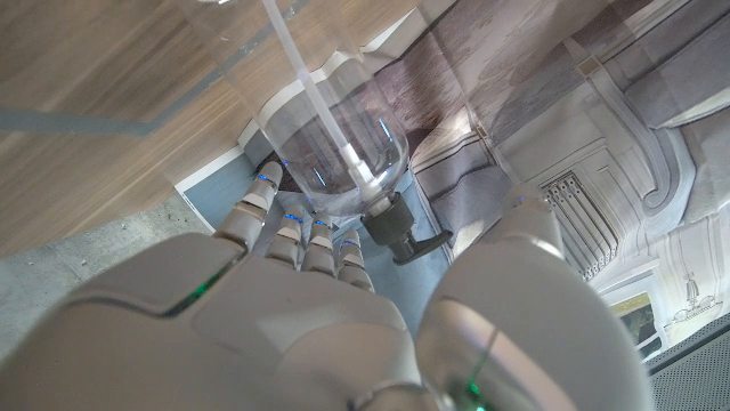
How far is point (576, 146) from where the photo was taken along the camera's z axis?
1.448 ft

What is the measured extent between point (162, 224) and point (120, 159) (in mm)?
302

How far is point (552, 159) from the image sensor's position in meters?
0.46

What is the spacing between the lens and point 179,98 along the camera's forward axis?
0.738ft

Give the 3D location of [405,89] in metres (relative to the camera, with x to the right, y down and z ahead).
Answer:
(0.085, -0.212, 0.475)

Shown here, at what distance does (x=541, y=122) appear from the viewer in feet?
1.51

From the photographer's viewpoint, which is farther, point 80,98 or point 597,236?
point 597,236

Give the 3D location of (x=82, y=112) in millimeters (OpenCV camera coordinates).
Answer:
(-181, -60, 165)

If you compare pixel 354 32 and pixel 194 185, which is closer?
pixel 354 32

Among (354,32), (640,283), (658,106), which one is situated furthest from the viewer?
(640,283)

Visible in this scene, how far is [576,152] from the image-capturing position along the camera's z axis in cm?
44.2

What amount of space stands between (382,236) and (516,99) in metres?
0.47

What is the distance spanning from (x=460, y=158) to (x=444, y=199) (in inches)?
3.22

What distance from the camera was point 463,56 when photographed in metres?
0.47

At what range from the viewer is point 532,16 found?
447mm

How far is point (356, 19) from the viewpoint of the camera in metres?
0.33

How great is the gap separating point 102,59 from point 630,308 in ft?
2.73

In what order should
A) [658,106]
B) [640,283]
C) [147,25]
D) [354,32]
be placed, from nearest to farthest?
[147,25] < [354,32] < [658,106] < [640,283]

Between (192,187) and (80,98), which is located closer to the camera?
(80,98)

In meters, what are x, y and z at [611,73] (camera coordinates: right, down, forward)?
(0.416, -0.210, 0.418)

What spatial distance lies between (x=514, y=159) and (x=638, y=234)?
23.8 cm

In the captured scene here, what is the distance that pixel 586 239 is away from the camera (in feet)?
1.47

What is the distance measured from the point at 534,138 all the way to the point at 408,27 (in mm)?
297
